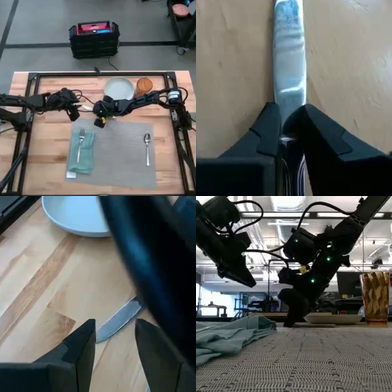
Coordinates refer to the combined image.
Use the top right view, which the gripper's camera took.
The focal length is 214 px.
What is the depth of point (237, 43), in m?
0.100
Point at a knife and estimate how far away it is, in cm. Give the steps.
Location: (288, 46)
Opposite edges: (274, 83), (306, 82)
Apparent size = √((306 - 274)² + (83 - 82)²) = 32 px
Physical size ≈ 1.5 cm
Distance from the camera = focal length · physical size / apparent size = 214 · 1.5 / 32 = 10.0 cm
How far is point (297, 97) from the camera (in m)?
0.095
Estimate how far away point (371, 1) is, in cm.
12.0
